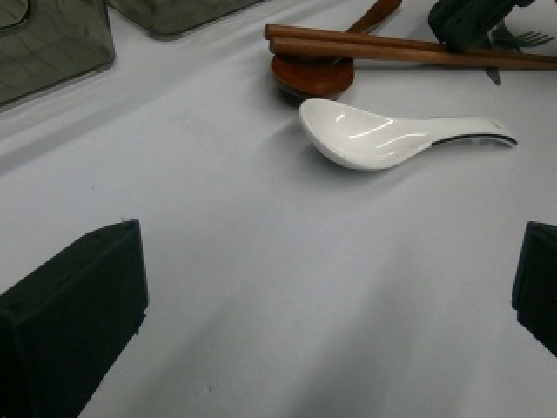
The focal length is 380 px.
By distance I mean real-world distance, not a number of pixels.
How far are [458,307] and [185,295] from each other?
0.102 m

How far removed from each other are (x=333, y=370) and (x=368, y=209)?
2.78 inches

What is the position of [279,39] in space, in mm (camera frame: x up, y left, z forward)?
(86, -1, 190)

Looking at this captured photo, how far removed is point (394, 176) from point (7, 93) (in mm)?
172

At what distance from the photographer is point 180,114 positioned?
181 millimetres

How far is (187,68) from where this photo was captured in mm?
203

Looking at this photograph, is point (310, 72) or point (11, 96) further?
point (310, 72)

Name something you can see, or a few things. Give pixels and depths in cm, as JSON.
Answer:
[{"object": "white spoon", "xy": [401, 134], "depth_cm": 18.1}]

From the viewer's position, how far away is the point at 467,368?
128 mm

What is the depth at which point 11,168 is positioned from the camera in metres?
0.149

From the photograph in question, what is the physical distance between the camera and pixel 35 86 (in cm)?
16.8

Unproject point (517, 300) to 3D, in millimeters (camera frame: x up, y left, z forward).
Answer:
(-20, -53, 81)

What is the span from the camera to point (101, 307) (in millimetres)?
69

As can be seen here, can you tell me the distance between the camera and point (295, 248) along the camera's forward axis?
0.482 feet

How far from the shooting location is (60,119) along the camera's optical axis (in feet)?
0.549

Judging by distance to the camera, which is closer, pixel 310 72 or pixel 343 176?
pixel 343 176
